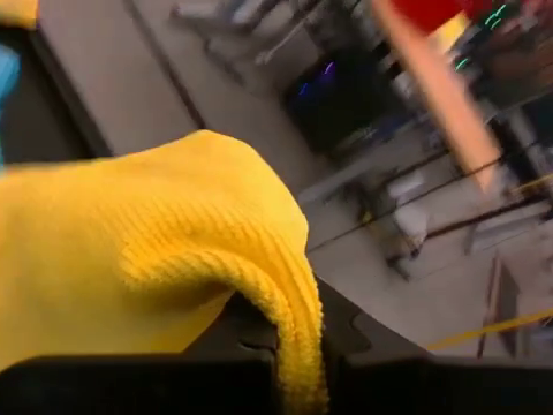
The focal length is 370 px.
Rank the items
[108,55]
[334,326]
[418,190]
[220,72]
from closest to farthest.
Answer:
[334,326] < [108,55] < [220,72] < [418,190]

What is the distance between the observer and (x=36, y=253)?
0.100m

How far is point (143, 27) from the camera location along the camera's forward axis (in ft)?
6.084

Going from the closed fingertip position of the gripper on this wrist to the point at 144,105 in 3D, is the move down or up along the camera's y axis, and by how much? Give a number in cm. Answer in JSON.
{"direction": "up", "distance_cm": 48.3}

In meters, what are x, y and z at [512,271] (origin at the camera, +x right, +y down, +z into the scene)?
(2.950, 0.806, 4.940)

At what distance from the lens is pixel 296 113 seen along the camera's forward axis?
255.1 centimetres

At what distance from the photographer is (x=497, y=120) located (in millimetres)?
2394

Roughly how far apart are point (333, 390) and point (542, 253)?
5719 mm

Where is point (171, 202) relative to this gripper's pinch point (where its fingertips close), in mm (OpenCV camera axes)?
(-26, -20, -21)

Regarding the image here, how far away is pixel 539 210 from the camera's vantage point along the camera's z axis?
7.724 feet

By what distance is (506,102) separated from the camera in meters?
2.386

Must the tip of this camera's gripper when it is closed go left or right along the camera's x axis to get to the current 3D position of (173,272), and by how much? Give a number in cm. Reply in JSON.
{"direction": "left", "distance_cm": 2.4}

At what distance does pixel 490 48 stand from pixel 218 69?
1680 millimetres

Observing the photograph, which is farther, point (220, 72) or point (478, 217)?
point (478, 217)

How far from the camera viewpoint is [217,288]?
83 mm

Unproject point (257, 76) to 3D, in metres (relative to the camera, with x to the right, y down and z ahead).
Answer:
(-0.130, -0.861, 2.460)

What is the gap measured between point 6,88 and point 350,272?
7.368 ft

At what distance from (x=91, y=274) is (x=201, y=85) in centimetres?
205.3

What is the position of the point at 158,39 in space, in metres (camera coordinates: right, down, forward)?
(-0.616, -0.873, 1.892)

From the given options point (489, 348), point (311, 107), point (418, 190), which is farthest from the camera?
point (489, 348)

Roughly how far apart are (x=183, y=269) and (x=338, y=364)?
0.129ft

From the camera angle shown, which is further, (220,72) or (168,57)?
(220,72)

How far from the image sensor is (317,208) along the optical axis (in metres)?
2.380

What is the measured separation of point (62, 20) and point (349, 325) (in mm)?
1884

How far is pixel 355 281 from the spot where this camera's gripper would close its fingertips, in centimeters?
235.0

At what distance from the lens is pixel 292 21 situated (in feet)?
9.180

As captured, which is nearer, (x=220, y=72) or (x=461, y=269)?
(x=220, y=72)
